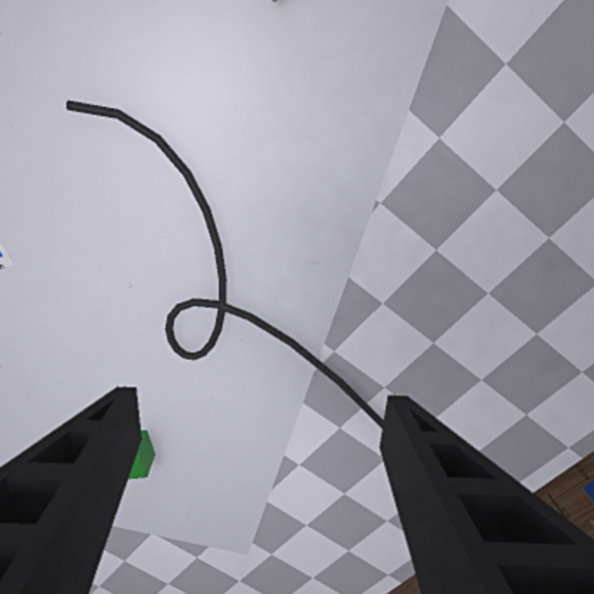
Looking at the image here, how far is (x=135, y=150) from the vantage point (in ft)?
0.811

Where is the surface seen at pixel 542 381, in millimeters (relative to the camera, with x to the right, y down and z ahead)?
(186, 63, 340)

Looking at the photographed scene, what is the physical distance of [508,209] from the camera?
28.0 centimetres

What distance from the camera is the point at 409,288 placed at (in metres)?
0.301

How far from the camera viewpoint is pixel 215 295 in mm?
292

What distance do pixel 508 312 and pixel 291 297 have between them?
15.7 cm

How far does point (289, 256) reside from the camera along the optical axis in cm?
28.3

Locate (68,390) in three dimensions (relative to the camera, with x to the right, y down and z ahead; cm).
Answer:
(-18.6, 7.5, 32.1)

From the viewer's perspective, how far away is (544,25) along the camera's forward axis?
0.236 m

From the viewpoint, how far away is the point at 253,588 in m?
0.433

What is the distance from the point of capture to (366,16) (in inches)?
8.88

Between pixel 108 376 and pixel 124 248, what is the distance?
0.360 feet

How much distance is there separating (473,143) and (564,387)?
206 millimetres

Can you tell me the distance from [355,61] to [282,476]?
0.328m

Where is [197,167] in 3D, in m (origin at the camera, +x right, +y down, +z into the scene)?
(-0.064, -0.084, 0.254)

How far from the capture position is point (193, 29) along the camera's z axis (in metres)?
0.222
